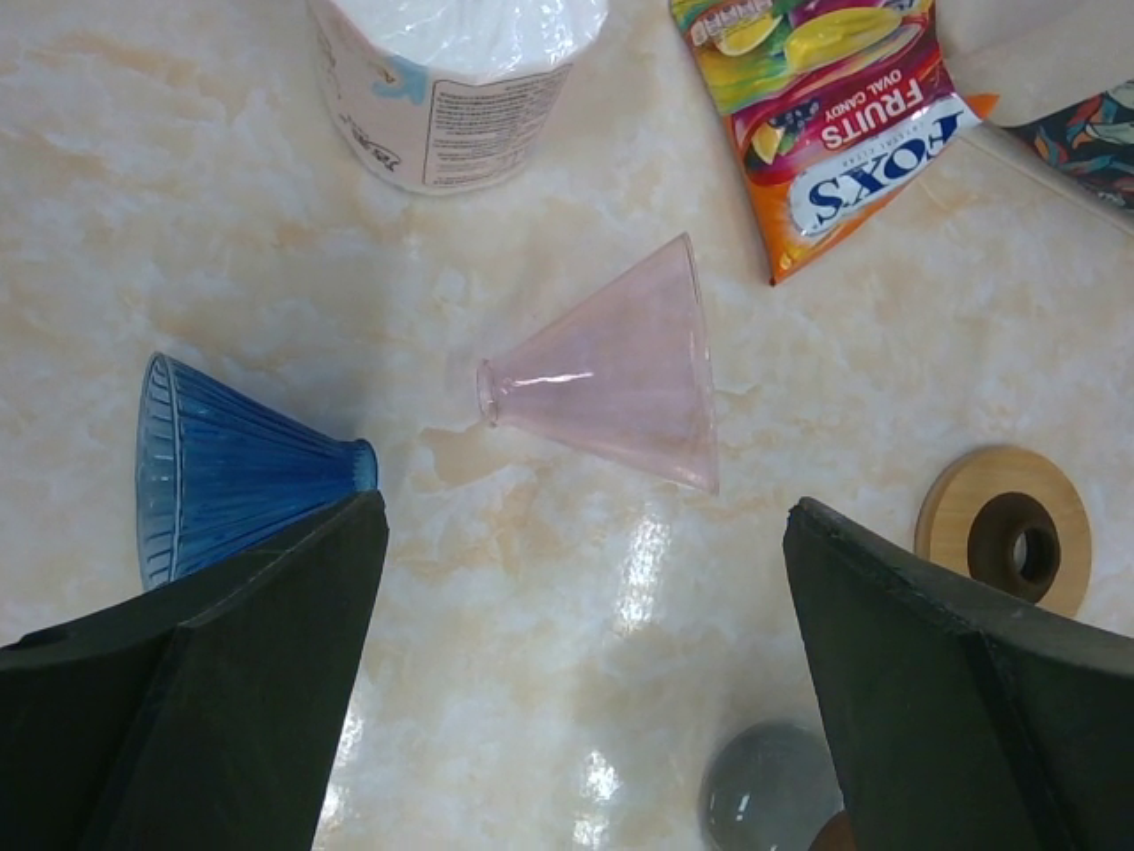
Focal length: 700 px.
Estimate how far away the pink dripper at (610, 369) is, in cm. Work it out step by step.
Real size ≈ 11.9 cm
Endpoints: (477, 380), (709, 362)
Apparent size = √((709 - 477)² + (380 - 362)²) = 233 px
Distance = focal length × real size / apparent size = 700 × 11.9 / 233 = 35.8 cm
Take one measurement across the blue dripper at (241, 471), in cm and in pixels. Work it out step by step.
Real size ≈ 10.1 cm
Endpoints: (135, 471), (378, 471)
Apparent size = 378 - 135 = 243 px
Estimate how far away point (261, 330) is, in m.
0.304
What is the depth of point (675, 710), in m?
0.349
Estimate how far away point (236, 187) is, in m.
0.304
